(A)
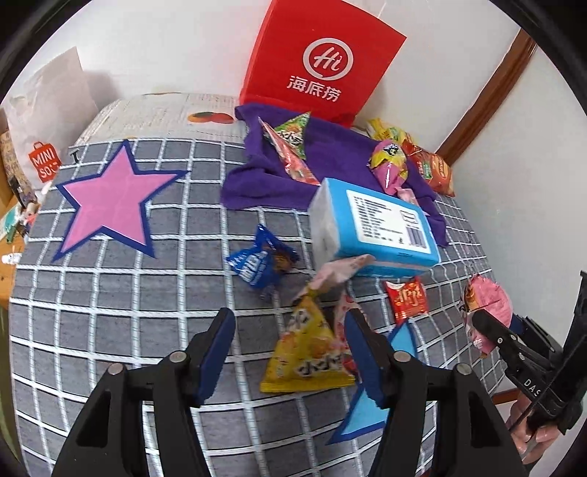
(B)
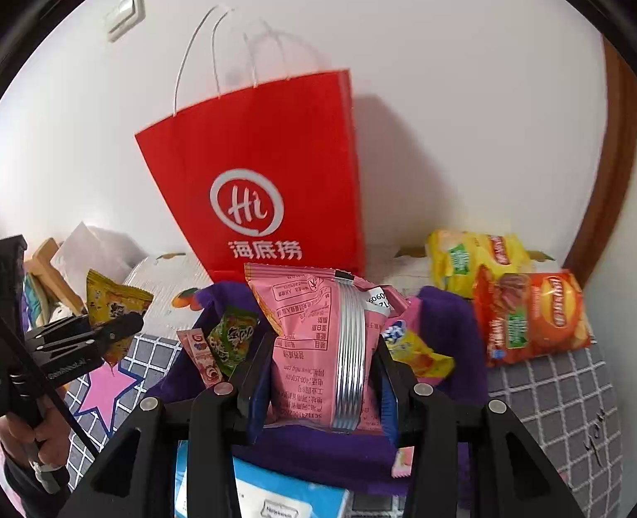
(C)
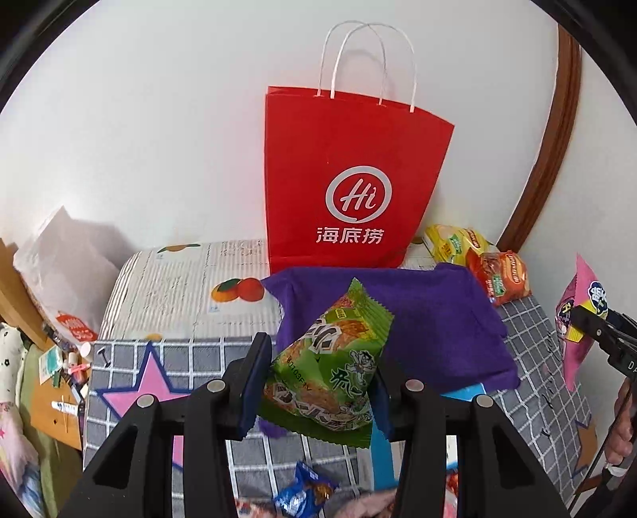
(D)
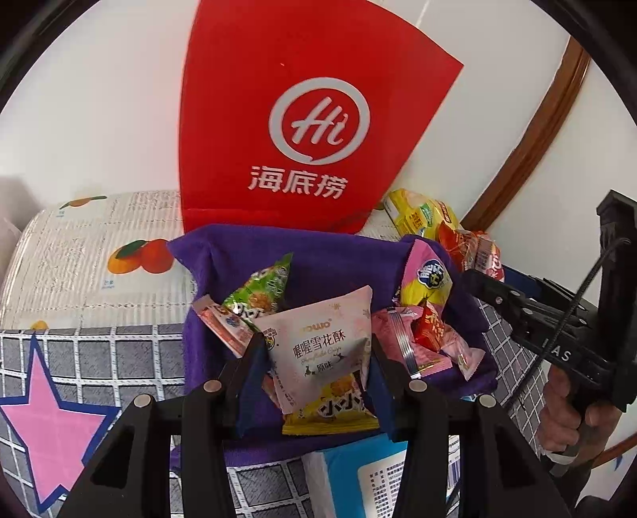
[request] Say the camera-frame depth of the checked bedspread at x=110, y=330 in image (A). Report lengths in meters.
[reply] ~0.134 m
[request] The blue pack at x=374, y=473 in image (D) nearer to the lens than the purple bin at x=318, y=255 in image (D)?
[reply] yes
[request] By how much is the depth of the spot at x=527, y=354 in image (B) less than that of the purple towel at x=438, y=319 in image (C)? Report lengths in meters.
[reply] 0.150 m
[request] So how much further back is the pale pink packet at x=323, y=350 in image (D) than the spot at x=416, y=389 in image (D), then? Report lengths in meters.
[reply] ~0.036 m
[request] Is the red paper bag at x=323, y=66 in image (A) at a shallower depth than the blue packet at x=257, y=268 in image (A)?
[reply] no
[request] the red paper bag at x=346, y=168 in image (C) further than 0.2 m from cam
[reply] yes
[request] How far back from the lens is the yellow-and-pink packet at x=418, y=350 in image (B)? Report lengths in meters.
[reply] ~0.205 m
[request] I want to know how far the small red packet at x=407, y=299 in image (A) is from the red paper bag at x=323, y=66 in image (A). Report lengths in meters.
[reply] ~0.374 m
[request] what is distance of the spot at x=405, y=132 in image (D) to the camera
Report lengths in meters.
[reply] ~0.195 m
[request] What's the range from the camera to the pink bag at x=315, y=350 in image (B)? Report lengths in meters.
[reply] ~0.085 m
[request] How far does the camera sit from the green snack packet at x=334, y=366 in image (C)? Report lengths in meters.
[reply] ~0.087 m
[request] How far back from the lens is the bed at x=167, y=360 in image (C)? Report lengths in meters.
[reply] ~0.263 m
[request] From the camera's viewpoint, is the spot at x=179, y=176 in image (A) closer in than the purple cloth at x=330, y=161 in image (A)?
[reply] yes
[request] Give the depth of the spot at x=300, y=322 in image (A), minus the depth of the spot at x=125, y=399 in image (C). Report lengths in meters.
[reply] -0.067 m
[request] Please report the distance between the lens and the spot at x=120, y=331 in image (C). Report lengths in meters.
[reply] ~0.278 m
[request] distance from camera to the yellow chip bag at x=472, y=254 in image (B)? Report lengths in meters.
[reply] ~0.292 m
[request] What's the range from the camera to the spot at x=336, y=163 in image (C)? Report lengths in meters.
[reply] ~0.248 m
